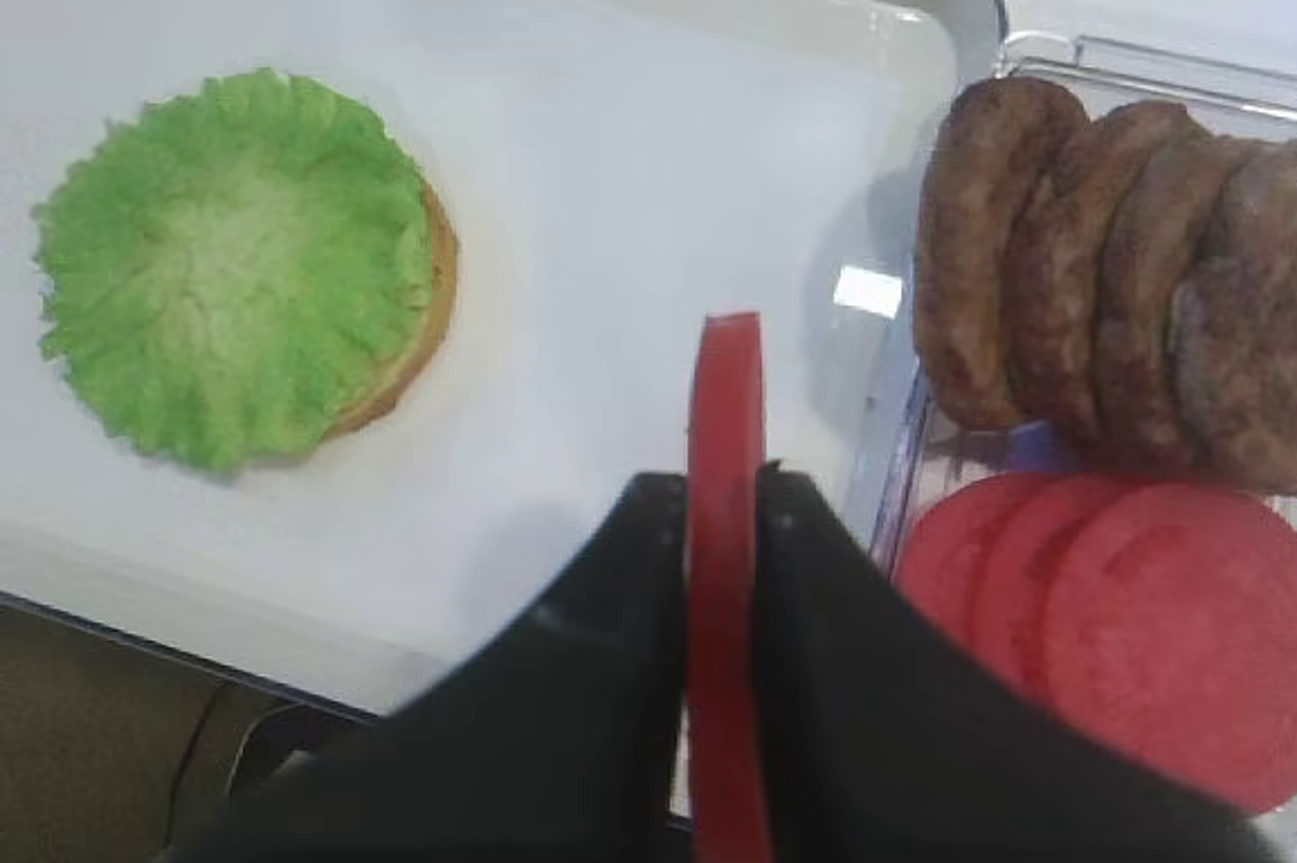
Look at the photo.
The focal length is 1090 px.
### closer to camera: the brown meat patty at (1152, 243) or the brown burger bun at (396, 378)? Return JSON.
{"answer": "brown meat patty"}

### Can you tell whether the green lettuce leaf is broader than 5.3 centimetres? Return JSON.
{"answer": true}

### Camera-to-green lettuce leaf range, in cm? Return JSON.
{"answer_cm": 32.2}

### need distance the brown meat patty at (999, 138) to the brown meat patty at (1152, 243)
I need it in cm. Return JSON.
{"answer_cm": 4.4}

